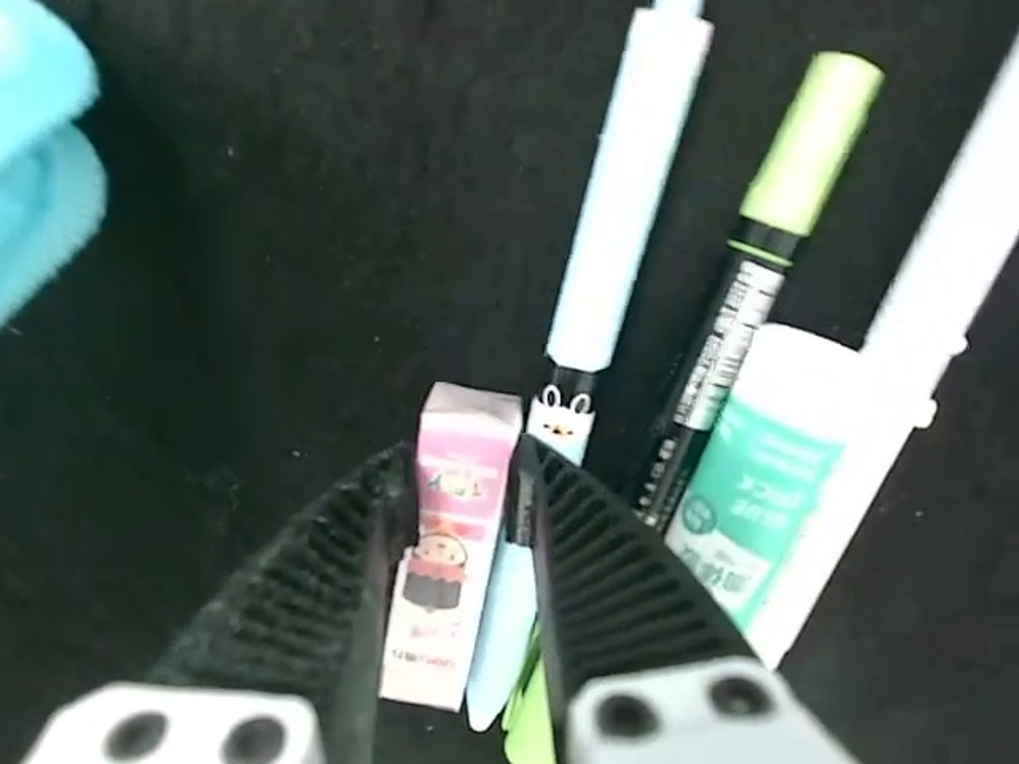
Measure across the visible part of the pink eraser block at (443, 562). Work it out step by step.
Real size ~ 6.5 cm
Endpoints: (416, 704), (476, 390)
Size in pixels = sqrt((476 - 416)**2 + (704 - 390)**2) = 320 px
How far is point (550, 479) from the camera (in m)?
0.119
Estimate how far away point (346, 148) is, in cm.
11.7
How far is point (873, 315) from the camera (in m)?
0.126
